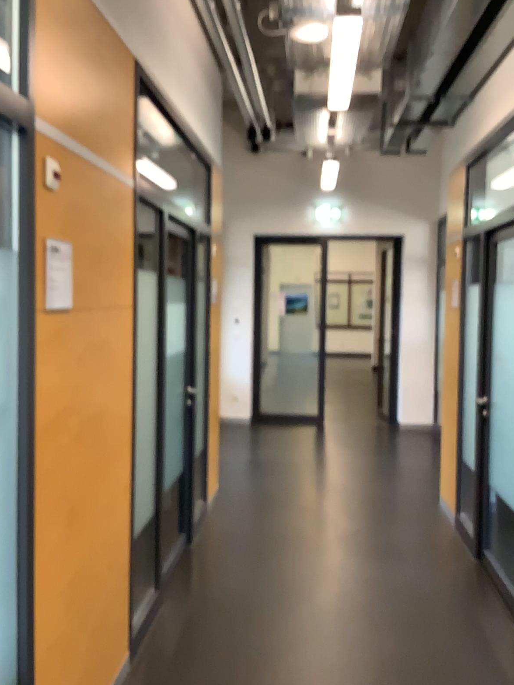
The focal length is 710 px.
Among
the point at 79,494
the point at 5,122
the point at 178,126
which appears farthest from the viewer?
the point at 178,126

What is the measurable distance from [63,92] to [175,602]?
2650 millimetres

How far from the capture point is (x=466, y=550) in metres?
4.53

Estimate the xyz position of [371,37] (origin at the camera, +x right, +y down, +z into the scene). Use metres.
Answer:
(0.68, -1.81, 4.15)

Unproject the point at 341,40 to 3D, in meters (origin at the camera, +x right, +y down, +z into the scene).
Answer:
(0.50, -1.80, 4.16)

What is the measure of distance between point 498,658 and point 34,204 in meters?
2.77

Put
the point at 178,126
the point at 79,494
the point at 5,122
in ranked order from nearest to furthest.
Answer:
1. the point at 5,122
2. the point at 79,494
3. the point at 178,126

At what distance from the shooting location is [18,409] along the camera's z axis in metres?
1.90

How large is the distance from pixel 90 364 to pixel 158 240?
1.63 meters

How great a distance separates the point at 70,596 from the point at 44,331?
0.90 m

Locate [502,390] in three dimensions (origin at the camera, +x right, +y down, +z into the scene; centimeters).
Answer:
(129, 25, 374)

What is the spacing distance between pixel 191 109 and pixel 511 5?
178cm

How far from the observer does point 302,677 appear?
3029mm

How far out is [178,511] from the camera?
443 centimetres

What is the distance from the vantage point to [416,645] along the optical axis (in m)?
3.31

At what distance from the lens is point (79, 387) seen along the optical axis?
2.36 meters

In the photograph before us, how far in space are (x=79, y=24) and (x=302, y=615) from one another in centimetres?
286

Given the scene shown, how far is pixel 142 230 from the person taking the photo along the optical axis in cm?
373

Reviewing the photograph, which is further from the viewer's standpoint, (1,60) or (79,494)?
(79,494)

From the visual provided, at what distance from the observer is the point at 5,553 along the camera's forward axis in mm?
1872

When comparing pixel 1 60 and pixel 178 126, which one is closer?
pixel 1 60

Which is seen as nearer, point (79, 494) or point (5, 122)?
point (5, 122)

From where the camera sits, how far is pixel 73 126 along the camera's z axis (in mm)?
2233
